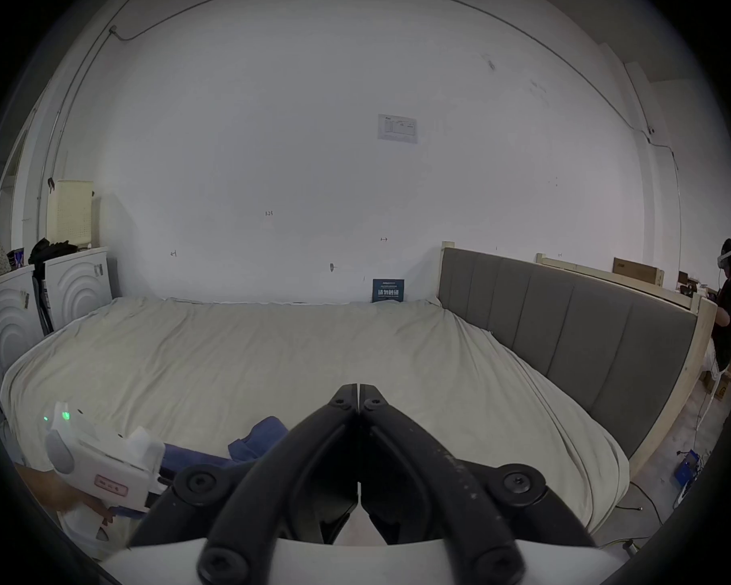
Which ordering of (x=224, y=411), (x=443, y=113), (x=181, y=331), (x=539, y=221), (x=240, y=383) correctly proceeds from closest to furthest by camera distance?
1. (x=224, y=411)
2. (x=240, y=383)
3. (x=181, y=331)
4. (x=443, y=113)
5. (x=539, y=221)

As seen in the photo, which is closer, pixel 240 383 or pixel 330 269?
pixel 240 383

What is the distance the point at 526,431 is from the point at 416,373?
1.002 feet

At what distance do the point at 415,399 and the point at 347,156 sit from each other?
1.13 metres

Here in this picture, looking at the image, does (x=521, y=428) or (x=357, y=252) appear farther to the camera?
(x=357, y=252)

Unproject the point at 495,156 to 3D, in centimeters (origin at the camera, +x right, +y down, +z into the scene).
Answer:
(83.3, -86.3, 113.8)

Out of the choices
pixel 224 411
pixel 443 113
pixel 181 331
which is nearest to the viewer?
pixel 224 411

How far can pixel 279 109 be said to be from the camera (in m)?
0.92

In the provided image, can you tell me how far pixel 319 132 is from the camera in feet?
3.26

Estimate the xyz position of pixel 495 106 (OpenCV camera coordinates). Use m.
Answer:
(0.896, -1.264, 1.041)

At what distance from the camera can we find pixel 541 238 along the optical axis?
51.88 inches

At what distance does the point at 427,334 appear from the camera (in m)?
0.77

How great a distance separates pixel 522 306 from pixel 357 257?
83.4 centimetres

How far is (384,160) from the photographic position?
3.544ft

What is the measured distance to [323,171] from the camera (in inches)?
41.54

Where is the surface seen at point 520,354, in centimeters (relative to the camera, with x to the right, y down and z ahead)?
(44.6, 18.0, 54.9)

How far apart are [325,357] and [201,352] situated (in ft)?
1.28

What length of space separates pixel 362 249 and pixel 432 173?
0.58 m

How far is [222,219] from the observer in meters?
1.03

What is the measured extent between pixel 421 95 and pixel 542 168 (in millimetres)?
1035

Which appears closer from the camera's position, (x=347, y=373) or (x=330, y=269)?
(x=347, y=373)

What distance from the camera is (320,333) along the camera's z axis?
774mm

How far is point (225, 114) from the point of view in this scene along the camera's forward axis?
2.839ft
